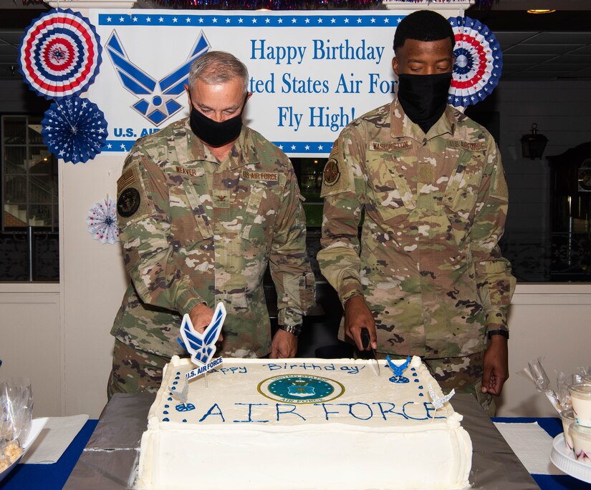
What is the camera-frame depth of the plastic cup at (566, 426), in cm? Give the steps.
Edge pixels: (565, 410), (572, 449)
Physical span parallel to the image plane ≈ 7.9 cm
Span in pixels = sqrt((572 - 565)^2 + (449 - 410)^2) = 40 px
Focal length ≈ 620 px
Distance from the camera = focal length * physical span / span in pixels = 620 * 7.9 / 40 = 122.5 cm
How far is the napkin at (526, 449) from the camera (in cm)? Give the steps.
Edge pixels: (494, 422), (562, 473)
Physical span parallel to the image plane ≈ 20.0 cm
Span in pixels = sqrt((562 - 494)^2 + (473 - 422)^2) = 85 px
Distance from the camera = focal length * physical span / span in pixels = 620 * 20.0 / 85 = 145.9 cm
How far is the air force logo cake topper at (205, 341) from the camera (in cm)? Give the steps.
Edge pixels: (221, 302), (187, 380)
Physical span parallel to the image plane ≈ 19.3 cm
Span in pixels = sqrt((221 - 187)^2 + (380 - 302)^2) = 85 px
Distance from the camera = focal length * physical span / span in pixels = 620 * 19.3 / 85 = 140.8 cm
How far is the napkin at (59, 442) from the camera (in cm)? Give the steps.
Edge pixels: (20, 462), (88, 416)
Physical span parallel to the image plane ≈ 19.0 cm
Span in pixels = sqrt((88 - 20)^2 + (462 - 416)^2) = 82 px
Distance from the camera = focal length * physical span / span in pixels = 620 * 19.0 / 82 = 143.7 cm
